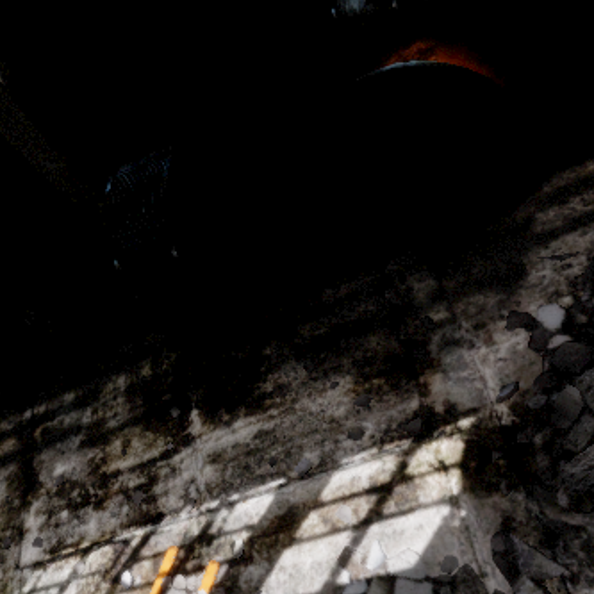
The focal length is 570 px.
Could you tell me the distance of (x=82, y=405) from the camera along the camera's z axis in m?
7.88

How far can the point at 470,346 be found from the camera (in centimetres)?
599

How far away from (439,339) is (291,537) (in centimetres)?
259

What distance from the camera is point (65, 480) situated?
7189 mm

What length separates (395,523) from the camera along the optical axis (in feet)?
17.0

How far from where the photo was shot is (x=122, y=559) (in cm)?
611

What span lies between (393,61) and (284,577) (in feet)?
16.8

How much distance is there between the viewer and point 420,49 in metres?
5.98

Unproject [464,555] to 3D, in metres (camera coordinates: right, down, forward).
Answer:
(1.46, 2.29, 4.79)

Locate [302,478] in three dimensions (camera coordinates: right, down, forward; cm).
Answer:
(5, 197, 583)

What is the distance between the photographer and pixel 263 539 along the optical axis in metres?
5.59

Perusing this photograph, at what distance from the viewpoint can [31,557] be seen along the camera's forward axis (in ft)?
21.9

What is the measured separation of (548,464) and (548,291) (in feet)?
5.99

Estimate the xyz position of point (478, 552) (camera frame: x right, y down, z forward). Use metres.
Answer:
(1.57, 2.24, 4.76)

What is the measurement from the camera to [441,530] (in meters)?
4.99

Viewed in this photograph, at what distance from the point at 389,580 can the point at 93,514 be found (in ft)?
12.6
